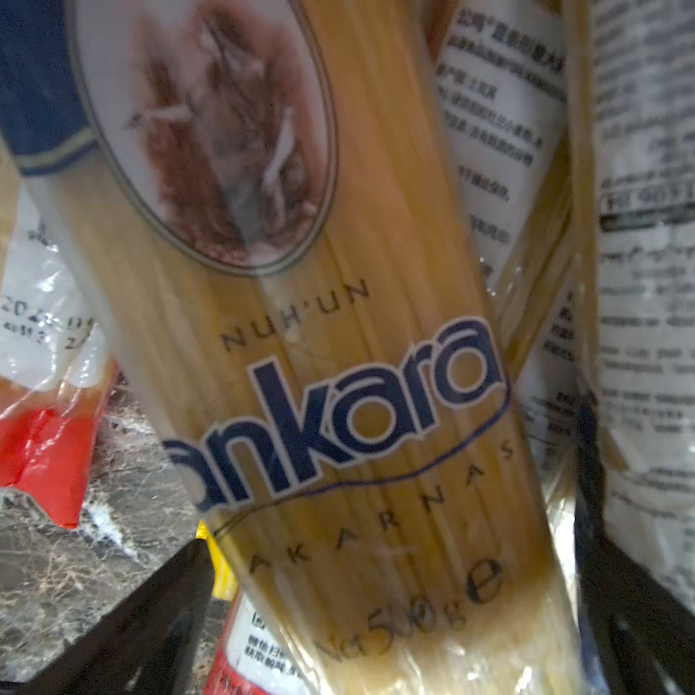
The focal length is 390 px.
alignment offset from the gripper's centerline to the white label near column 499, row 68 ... right: 0.9 inches, up: 3.9 inches
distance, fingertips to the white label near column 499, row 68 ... 4.3 inches
